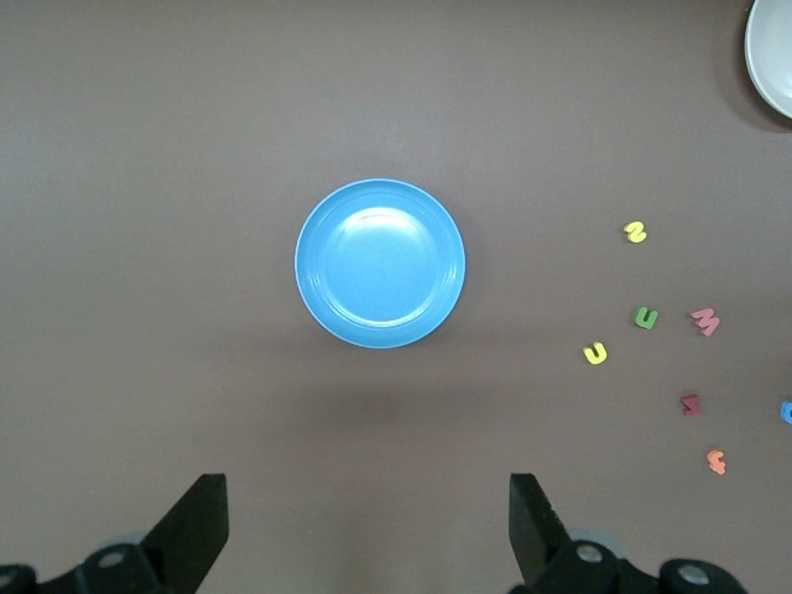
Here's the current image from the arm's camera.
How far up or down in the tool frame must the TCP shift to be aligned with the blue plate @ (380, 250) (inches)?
up by 3.5

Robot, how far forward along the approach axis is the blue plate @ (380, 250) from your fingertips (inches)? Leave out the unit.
16.5

